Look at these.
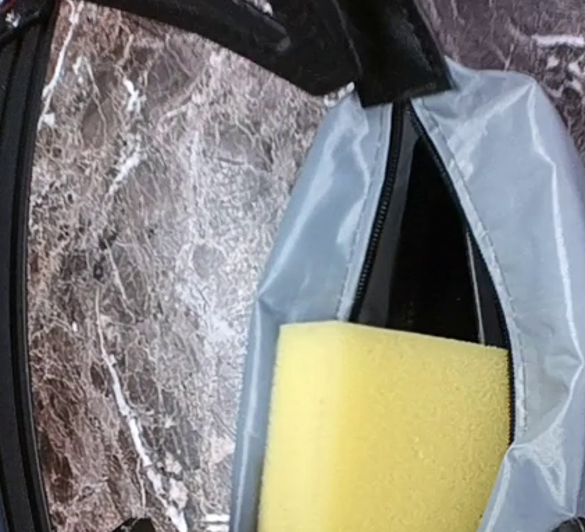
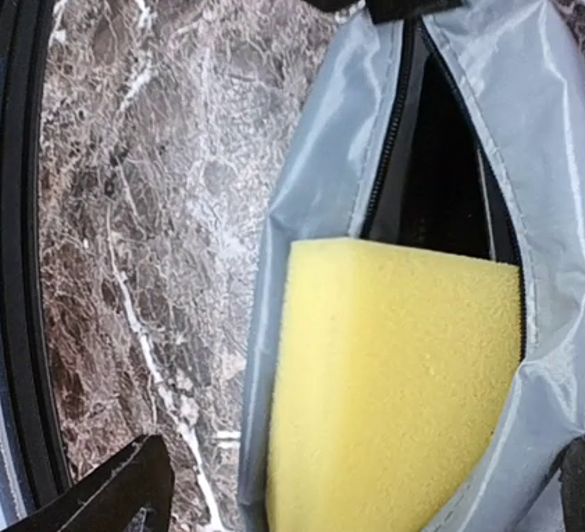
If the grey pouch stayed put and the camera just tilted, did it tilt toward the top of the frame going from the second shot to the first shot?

yes

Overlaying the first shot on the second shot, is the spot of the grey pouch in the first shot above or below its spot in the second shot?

below

